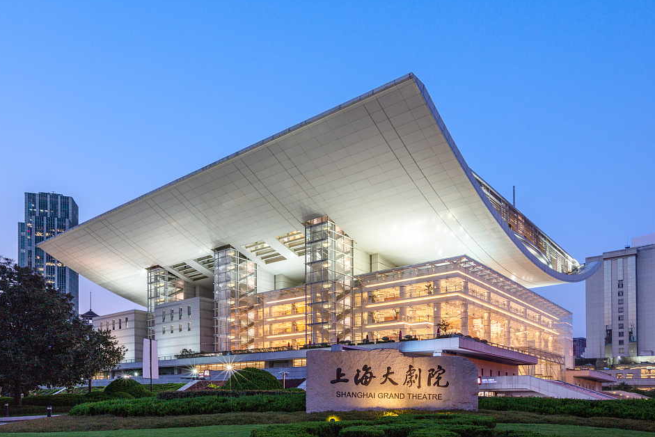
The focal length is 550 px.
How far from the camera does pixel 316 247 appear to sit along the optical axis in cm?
5903

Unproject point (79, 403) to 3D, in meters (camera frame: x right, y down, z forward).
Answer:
(-15.54, 11.56, 34.72)

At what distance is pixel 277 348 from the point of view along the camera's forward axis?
63.8 m

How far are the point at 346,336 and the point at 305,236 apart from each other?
39.8ft

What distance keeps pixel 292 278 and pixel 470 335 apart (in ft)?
84.0

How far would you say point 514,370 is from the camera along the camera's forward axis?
62826 mm

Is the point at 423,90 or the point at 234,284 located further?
the point at 234,284

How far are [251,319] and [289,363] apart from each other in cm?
1009

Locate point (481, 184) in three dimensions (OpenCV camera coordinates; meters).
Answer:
(19.01, -4.17, 68.65)

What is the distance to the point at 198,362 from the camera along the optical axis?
228ft

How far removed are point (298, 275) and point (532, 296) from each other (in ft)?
95.1

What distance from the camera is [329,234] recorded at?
2292 inches

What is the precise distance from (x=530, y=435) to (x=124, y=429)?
1292 cm

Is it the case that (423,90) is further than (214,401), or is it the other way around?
(423,90)

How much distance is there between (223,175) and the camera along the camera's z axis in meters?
54.8

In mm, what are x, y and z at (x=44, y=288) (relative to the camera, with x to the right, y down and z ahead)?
(-18004, 4445, 35181)

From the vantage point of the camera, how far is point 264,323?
2802 inches

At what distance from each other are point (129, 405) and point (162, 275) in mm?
56234

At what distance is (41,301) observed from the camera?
107 ft

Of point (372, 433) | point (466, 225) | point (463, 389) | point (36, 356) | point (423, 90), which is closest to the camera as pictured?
point (372, 433)

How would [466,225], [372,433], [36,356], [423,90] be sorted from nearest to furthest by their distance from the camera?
[372,433] < [36,356] < [423,90] < [466,225]

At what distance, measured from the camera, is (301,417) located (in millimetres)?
17947
